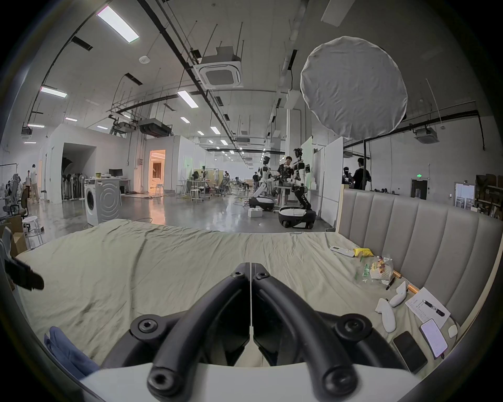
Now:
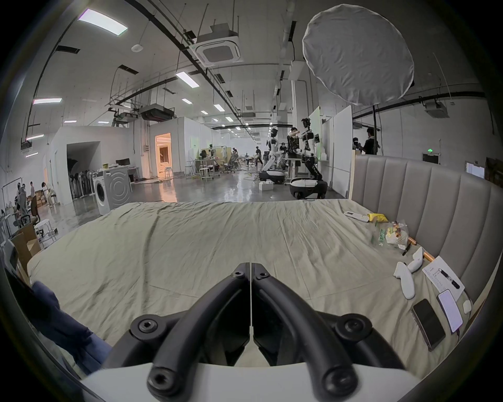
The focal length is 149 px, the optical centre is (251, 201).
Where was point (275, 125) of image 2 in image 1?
[268, 151]
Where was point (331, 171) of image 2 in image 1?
[320, 200]
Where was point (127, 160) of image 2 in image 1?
[120, 171]
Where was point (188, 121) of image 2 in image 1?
[183, 140]
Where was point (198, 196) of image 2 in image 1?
[187, 217]
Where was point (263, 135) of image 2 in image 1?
[256, 160]
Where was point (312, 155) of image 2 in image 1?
[302, 184]
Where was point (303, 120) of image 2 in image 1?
[295, 150]
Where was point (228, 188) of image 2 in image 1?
[217, 211]
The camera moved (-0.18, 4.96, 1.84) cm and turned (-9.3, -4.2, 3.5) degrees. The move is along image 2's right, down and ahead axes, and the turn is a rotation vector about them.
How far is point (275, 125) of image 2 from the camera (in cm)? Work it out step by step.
Match in image 1: (268, 151)
Lens distortion: too large to triangulate
Estimated depth ≈ 669.2 cm
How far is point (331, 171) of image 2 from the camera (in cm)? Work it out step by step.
Match in image 1: (320, 200)
Lens distortion: too large to triangulate
Estimated depth ≈ 317.3 cm
